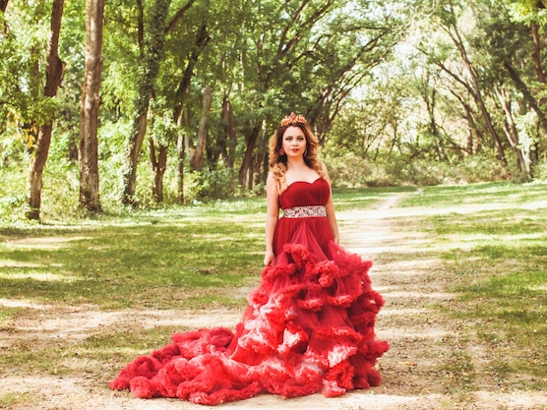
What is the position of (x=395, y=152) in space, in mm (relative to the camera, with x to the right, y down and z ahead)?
(12425, -5289, 78971)

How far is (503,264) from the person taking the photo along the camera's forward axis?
42.5 feet

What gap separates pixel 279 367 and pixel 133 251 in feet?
34.3

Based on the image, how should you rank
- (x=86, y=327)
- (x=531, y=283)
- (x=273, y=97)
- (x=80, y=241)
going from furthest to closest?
(x=273, y=97)
(x=80, y=241)
(x=531, y=283)
(x=86, y=327)

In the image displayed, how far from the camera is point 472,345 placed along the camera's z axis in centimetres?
746

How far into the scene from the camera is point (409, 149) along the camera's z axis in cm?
7615

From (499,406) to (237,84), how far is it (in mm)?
37035

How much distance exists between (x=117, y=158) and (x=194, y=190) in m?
4.64

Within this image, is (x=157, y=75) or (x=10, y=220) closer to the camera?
(x=10, y=220)

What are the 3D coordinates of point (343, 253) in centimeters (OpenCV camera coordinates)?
(58, 40, 644)

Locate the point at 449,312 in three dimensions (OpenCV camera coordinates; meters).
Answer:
(2.09, 1.27, 9.24)

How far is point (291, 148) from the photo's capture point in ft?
21.7

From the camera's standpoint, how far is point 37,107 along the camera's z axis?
59.5ft

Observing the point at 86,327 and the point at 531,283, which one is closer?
the point at 86,327

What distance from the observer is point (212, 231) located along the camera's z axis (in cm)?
2068

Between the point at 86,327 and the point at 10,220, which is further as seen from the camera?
the point at 10,220

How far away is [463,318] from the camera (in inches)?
348

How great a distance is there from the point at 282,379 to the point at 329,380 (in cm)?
35

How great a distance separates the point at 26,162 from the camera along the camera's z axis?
2329 centimetres

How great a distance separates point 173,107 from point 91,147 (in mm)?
7748

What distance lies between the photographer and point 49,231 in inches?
785

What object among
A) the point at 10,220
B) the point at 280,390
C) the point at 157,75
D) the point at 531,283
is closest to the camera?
the point at 280,390

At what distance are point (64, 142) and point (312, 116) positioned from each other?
21891 millimetres
